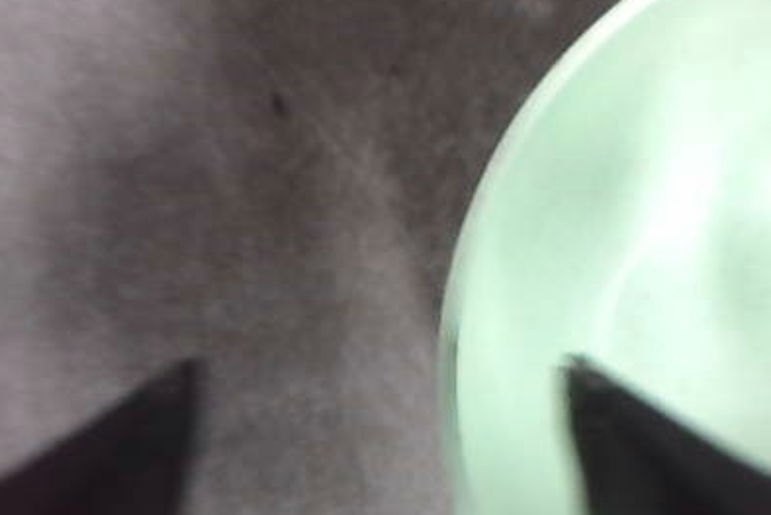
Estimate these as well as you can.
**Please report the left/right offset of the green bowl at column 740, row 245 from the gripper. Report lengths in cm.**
Lining my fingers up with the green bowl at column 740, row 245 takes a sideways move of 8.2 centimetres right.

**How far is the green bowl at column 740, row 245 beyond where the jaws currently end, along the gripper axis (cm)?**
In the pointing direction, the distance still to close between the jaws and the green bowl at column 740, row 245 is 7.3 centimetres.

